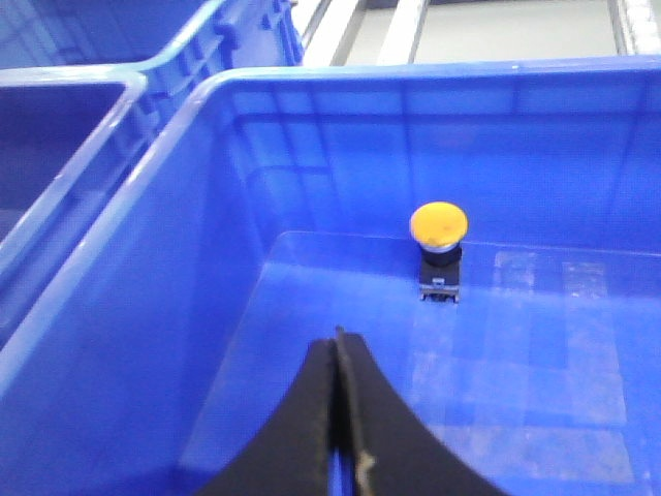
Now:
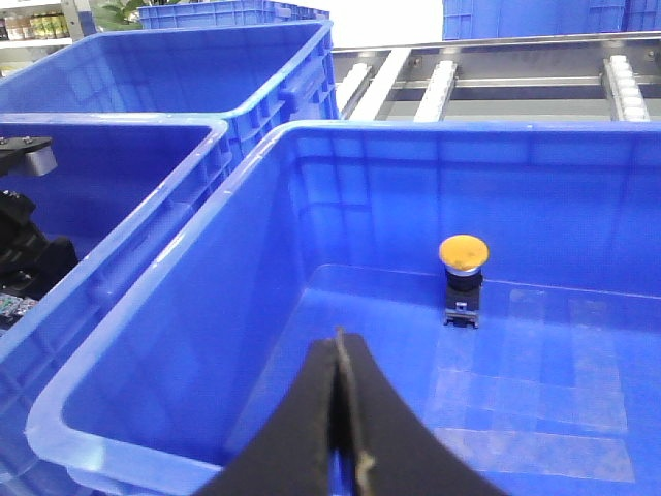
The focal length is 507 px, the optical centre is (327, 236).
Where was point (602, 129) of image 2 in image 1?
[605, 68]
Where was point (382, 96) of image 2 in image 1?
[350, 9]
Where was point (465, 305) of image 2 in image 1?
[443, 281]
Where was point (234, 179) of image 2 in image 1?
[151, 160]
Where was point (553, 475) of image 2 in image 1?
[542, 479]
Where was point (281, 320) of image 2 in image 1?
[238, 306]
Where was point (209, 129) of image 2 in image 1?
[123, 87]
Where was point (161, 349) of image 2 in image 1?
[69, 398]
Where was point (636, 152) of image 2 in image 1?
[647, 95]
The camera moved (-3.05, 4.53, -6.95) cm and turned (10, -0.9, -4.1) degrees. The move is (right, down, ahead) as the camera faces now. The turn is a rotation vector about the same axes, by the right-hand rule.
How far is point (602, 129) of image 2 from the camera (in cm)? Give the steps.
Match in image 1: (605, 68)
Lens distortion: small
Without the rotation = (605, 68) rotated by (-10, 0.9, 4.1) degrees = (613, 180)
Disparity in y = 180 - 129 = 51 px
Pixels from centre = 180 - 236 = -56 px
Depth = (focal length × move down - pixels from centre × move ahead) / disparity = (507 × 4.53 - (-56) × (-6.95)) / 51 = (2296.71 - 389.2) / 51 = 1907.51 / 51 = 37.4 cm
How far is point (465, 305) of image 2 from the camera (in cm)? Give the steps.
Match in image 1: (443, 281)
Lens distortion: small
Without the rotation = (443, 281) rotated by (-10, 0.9, 4.1) degrees = (449, 382)
Disparity in y = 382 - 305 = 77 px
Pixels from centre = 382 - 236 = 146 px
Depth = (focal length × move down - pixels from centre × move ahead) / disparity = (507 × 4.53 - 146 × (-6.95)) / 77 = (2296.71 - (-1014.7)) / 77 = 3311.41 / 77 = 43.0 cm
